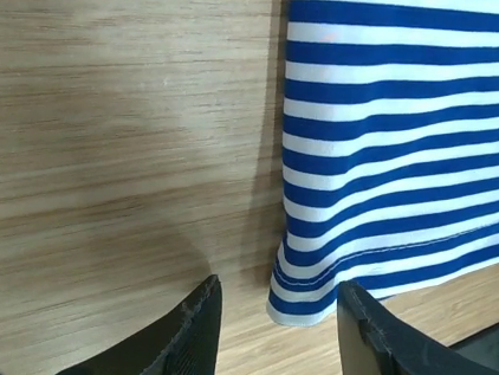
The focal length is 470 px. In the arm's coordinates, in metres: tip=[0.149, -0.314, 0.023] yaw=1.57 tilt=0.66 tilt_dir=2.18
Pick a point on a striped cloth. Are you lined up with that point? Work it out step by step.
Striped cloth: pixel (458, 71)
Spot straight below the gripper: (270, 277)
Offset right in the image ≈ 0.066 m
Offset up in the image ≈ 0.061 m
Image right, in the arm's axes = (cos(yaw), sin(yaw)) = (cos(1.57), sin(1.57)) = (0.001, 1.000)
Image up, in the arm's axes = (-sin(yaw), cos(yaw)) = (-1.000, 0.001)
Move = offset right × image right + offset up × image up = 0.066 × (0.001, 1.000) + 0.061 × (-1.000, 0.001) = (-0.061, 0.066) m
Goal = tip + move = (0.149, -0.314) + (-0.061, 0.066) = (0.088, -0.248) m
Distance to move = √((-0.061)² + 0.066²) = 0.090 m
Lined up (within 0.02 m)? 0.090 ≥ 0.02, so no
